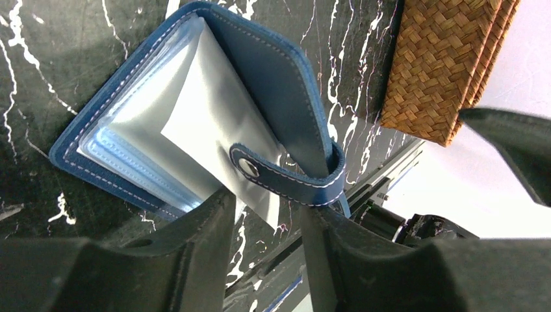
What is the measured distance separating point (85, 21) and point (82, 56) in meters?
0.01

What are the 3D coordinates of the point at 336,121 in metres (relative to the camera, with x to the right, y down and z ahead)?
(0.064, -0.035, 0.271)

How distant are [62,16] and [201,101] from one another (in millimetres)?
53

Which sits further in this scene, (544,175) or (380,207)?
(380,207)

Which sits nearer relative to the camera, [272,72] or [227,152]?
[272,72]

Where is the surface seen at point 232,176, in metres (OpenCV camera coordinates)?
(-0.018, 0.008, 0.134)

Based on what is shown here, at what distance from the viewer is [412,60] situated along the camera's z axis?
0.29 metres

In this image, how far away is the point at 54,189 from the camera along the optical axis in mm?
109

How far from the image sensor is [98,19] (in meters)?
0.10

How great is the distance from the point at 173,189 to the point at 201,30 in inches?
2.93

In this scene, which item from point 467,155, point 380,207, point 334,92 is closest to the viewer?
point 334,92

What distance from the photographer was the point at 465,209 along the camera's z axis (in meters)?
0.60

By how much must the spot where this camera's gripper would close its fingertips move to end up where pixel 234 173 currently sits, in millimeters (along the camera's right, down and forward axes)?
(-15, -11, -15)

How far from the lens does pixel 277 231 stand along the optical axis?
0.27 m

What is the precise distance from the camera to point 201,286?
75 millimetres

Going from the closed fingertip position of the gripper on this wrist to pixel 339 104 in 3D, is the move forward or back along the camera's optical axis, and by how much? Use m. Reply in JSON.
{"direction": "forward", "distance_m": 0.113}

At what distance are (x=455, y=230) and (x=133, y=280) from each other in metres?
0.42

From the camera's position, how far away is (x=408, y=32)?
0.919 feet

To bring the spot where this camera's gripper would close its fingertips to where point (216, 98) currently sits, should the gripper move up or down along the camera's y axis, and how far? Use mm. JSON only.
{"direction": "up", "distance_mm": 44}

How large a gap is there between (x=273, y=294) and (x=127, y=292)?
311 mm

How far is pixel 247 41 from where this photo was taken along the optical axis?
0.347 ft

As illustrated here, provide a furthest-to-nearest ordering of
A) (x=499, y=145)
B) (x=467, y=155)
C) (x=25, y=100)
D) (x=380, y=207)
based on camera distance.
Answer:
(x=467, y=155), (x=380, y=207), (x=499, y=145), (x=25, y=100)

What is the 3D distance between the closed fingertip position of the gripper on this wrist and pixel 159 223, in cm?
6.2

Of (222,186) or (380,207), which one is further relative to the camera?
(380,207)

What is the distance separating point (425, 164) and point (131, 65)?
66.0 centimetres

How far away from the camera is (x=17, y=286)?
0.03 metres

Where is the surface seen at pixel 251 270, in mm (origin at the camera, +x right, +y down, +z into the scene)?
(-18, 102, 257)
